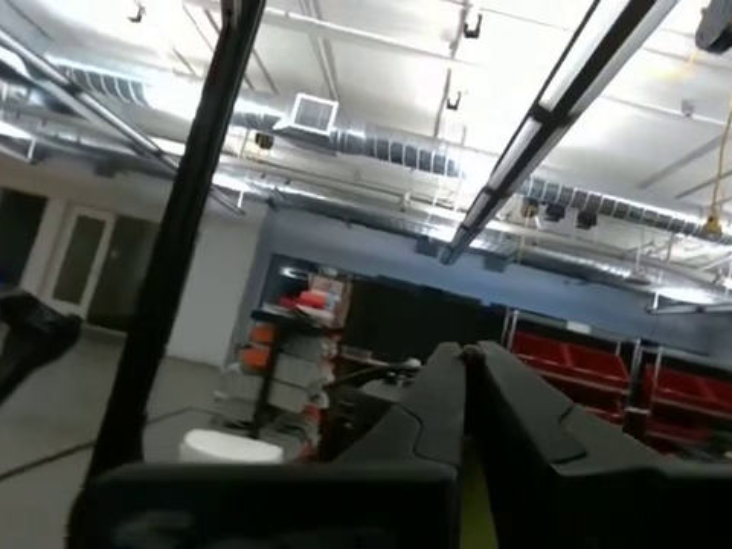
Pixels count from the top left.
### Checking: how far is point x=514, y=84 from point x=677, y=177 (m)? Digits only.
1.63

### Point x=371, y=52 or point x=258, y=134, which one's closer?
point x=371, y=52

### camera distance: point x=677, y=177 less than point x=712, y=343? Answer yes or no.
yes

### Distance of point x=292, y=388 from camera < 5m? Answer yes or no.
yes

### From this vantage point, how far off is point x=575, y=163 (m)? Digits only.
3.85

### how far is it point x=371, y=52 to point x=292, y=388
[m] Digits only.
2.19

